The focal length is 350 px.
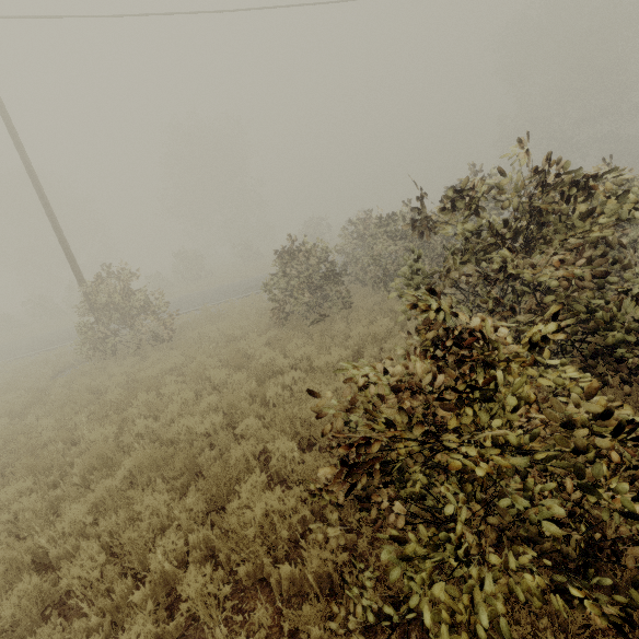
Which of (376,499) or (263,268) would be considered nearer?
(376,499)

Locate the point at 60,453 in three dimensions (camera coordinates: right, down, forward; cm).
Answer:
(-548, 284, 725)

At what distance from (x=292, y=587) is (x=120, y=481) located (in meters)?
3.85

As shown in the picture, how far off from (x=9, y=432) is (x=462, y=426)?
10644mm

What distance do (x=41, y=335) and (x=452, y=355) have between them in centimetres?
2942

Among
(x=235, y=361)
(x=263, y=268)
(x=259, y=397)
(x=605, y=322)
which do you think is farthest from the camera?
(x=263, y=268)

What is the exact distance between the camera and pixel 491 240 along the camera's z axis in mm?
4949

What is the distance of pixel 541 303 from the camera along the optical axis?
510cm

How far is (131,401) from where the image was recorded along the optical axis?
26.5 feet

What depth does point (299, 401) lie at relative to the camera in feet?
23.9

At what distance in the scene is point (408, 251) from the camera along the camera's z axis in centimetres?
1223

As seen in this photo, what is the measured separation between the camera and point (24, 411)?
1053 cm

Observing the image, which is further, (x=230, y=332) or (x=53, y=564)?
(x=230, y=332)

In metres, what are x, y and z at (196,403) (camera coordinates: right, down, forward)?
(-2.93, 1.99, 8.23)

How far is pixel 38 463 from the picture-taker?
271 inches

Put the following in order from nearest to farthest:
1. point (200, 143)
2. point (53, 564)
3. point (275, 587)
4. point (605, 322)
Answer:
point (275, 587) → point (605, 322) → point (53, 564) → point (200, 143)

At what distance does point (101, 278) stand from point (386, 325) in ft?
35.4

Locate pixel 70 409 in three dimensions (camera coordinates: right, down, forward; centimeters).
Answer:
(-631, 229, 869)

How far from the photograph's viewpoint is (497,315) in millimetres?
4179

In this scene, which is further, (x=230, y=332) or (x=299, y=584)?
(x=230, y=332)
